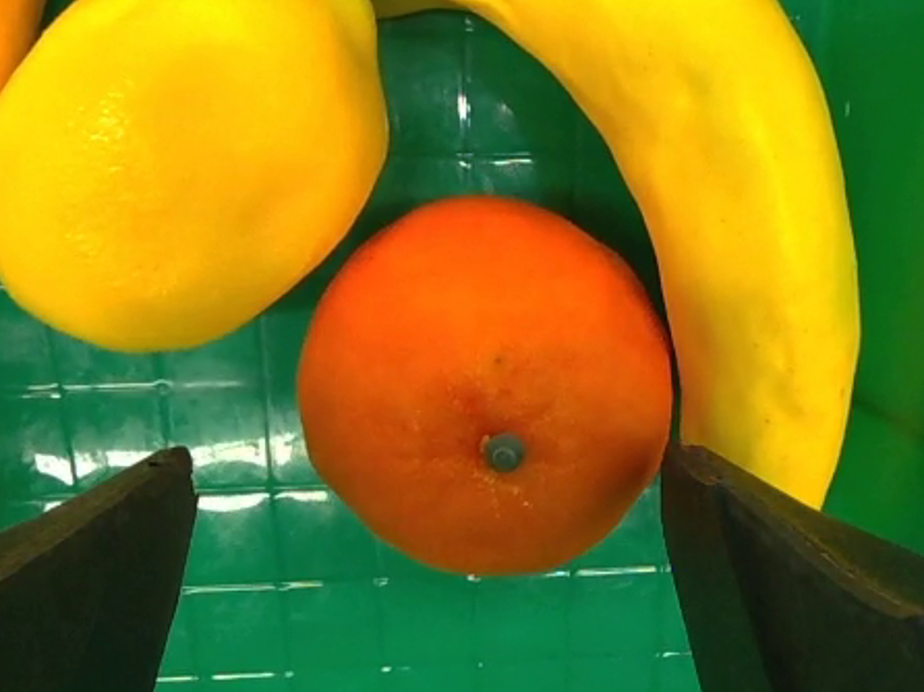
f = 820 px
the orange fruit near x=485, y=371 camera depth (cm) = 13.5
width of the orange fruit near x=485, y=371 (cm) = 6.9
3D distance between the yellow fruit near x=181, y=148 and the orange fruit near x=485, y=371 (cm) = 6.1
